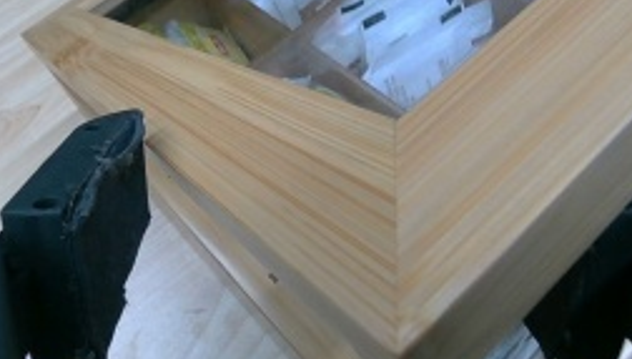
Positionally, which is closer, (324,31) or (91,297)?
(91,297)

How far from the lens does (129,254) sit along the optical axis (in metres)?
0.091

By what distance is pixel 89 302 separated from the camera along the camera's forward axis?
0.076 metres

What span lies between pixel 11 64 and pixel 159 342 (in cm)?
21.8

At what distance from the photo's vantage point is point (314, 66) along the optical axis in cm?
20.8

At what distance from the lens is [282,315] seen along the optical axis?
0.156 m

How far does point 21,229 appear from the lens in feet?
0.234

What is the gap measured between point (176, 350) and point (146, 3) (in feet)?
0.498

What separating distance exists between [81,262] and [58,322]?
10mm

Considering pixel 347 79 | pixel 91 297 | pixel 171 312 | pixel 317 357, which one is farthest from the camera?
pixel 171 312

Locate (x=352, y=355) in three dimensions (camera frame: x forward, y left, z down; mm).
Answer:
(149, -9, 47)

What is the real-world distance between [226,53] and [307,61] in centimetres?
5.2

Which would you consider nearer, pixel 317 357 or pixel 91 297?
pixel 91 297

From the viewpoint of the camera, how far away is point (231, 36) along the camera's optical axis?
249 mm

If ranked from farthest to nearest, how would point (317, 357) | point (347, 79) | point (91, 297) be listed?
point (347, 79) → point (317, 357) → point (91, 297)

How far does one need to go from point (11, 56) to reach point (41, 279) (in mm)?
321

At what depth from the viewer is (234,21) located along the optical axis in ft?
0.790

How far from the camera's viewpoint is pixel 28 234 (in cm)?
7.1

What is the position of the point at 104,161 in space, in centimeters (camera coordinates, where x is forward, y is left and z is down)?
(8.4, 3.4, -0.3)

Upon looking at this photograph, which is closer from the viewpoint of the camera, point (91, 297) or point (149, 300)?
point (91, 297)

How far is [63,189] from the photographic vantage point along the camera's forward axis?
0.076 metres

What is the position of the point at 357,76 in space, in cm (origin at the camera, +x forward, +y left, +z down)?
(20.2, -1.5, -3.8)

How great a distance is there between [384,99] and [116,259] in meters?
0.128
